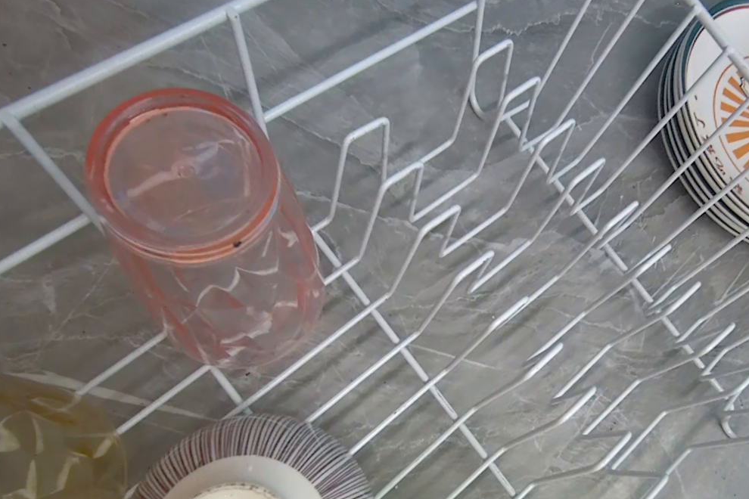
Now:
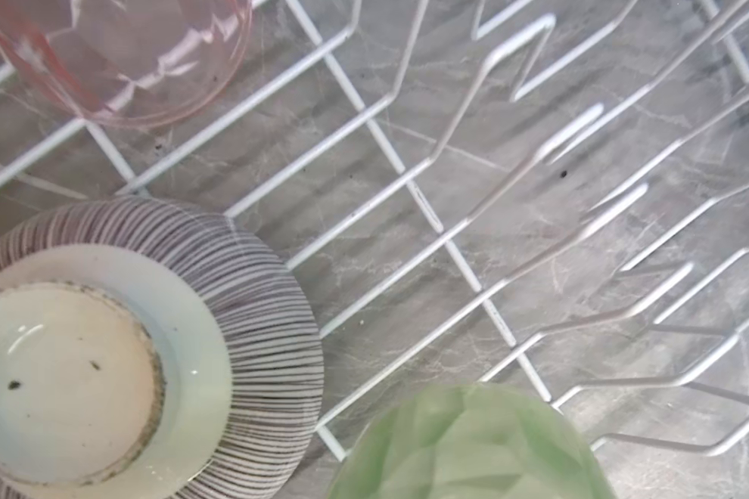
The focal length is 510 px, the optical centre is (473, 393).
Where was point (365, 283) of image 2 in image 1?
[399, 458]
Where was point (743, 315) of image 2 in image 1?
[674, 456]
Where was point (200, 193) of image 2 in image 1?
[277, 404]
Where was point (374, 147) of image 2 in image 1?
[403, 362]
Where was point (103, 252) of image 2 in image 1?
[253, 460]
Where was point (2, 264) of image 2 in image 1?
[181, 474]
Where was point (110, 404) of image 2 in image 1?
out of view
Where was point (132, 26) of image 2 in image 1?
[267, 316]
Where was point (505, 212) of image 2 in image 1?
[496, 397]
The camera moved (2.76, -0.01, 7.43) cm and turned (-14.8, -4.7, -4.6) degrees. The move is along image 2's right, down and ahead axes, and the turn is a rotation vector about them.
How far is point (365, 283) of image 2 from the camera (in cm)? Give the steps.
In image 1: (399, 458)
Lens distortion: small
With the camera's turn undone = (399, 458) rotated by (14.8, 4.7, 4.6) degrees = (442, 321)
Parallax in x = 442 - 365 = 77 px
Pixels from centre = 442 - 473 = -31 px
Depth = (focal length × move right - pixels from centre × move ahead) / parallax = (510 × 2.76 - (-31) × 7.43) / 77 = (1407.6 - (-230.33)) / 77 = 1637.93 / 77 = 21.3 cm
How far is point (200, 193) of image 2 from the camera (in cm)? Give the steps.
In image 1: (277, 404)
Lens distortion: small, but non-square pixels can throw off triangulation
Estimated depth ≈ 20.3 cm
